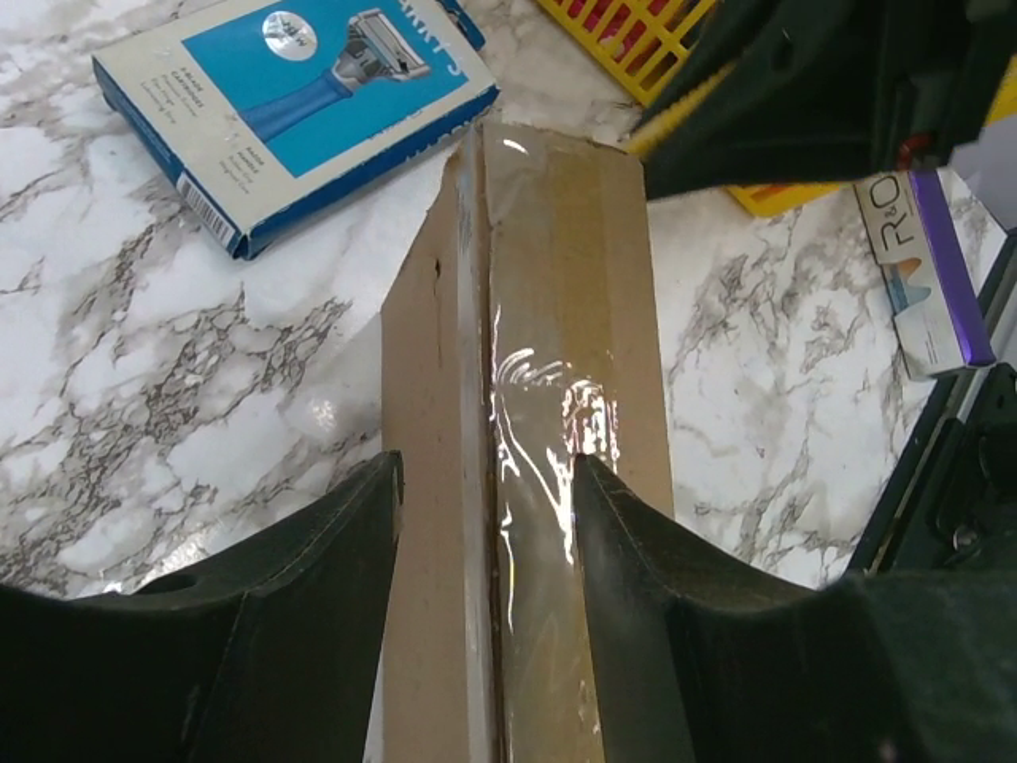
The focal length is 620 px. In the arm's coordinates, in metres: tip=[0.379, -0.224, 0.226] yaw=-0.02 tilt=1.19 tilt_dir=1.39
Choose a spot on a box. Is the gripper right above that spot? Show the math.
Box: pixel (270, 107)
Where the gripper would land: (464, 477)
Offset right in the picture ≈ -0.068 m
Offset up in the picture ≈ 0.216 m
Picture right, in the arm's axes = (cos(yaw), sin(yaw)) = (cos(-0.02), sin(-0.02)) = (1.000, -0.020)
Picture up, in the arm's axes = (-sin(yaw), cos(yaw)) = (0.020, 1.000)
Move = offset right * picture right + offset up * picture up = -0.068 * (1.000, -0.020) + 0.216 * (0.020, 1.000) = (-0.064, 0.217) m
Goal = tip + move = (0.379, -0.224) + (-0.064, 0.217) = (0.315, -0.007) m
Length of the move = sqrt((-0.064)^2 + 0.217^2) = 0.226 m
Lined up (within 0.02 m)? 0.226 >= 0.02, so no
